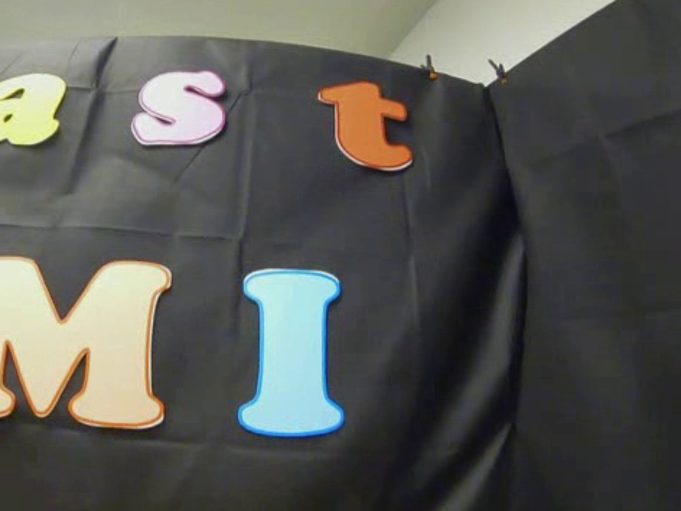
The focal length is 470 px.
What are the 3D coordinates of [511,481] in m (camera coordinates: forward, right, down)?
(0.818, 0.391, 0.488)

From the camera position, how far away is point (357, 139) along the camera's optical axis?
101.5 centimetres

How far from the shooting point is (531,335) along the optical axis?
93.2 centimetres

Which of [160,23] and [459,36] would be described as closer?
[459,36]

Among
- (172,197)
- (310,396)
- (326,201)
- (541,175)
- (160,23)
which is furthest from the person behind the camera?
(160,23)

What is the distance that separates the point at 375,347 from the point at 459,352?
0.191m

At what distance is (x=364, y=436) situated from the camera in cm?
73.0

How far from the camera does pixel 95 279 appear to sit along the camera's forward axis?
0.697 meters

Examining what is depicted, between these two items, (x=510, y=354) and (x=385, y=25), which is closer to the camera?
(x=510, y=354)

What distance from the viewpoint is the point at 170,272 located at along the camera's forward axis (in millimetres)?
751

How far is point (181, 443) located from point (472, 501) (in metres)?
0.598

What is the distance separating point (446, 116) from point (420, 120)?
8.7 cm

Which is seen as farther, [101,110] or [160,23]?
[160,23]

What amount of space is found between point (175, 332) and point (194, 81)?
662 mm

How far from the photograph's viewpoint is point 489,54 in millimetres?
1480

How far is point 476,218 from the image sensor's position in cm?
100.9

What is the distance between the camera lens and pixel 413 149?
1.061 m

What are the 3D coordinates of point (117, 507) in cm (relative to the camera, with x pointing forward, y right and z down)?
(55.7, -33.2, 44.1)

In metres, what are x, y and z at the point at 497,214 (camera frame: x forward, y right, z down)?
(1.050, 0.371, -0.122)

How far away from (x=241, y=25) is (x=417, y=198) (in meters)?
2.023

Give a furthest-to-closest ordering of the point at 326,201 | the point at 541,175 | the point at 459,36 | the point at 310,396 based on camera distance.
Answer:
the point at 459,36, the point at 541,175, the point at 326,201, the point at 310,396

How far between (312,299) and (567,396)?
1.780 ft

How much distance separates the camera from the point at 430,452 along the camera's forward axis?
30.84 inches
